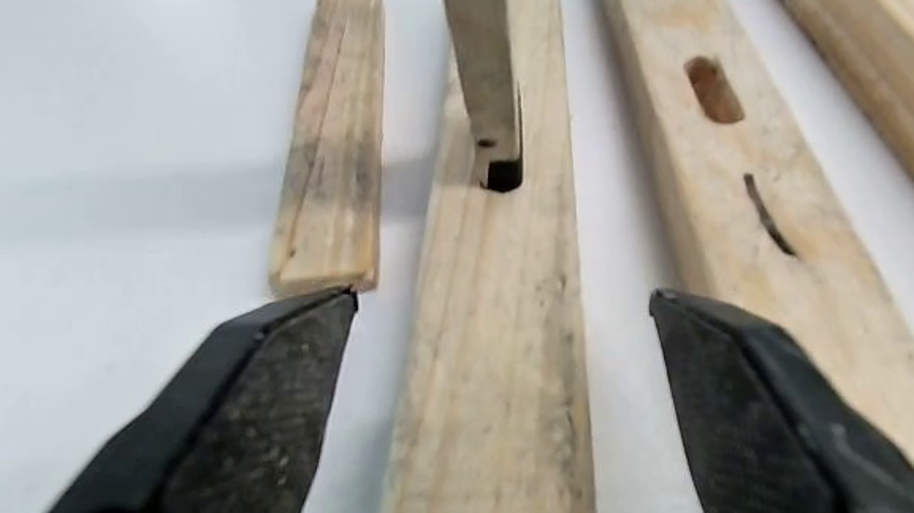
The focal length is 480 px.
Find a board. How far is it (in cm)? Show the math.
Location: (767, 243)
Edges: (676, 263), (826, 181)
Apparent span = √((826 - 676)² + (263 - 181)²) = 171 px
Actual span ≈ 4.2 cm
Distance = focal length × actual span / apparent span = 480 × 4.2 / 171 = 11.8 cm
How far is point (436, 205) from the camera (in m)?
0.123
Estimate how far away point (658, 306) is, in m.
0.090
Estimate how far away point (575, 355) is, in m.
0.100
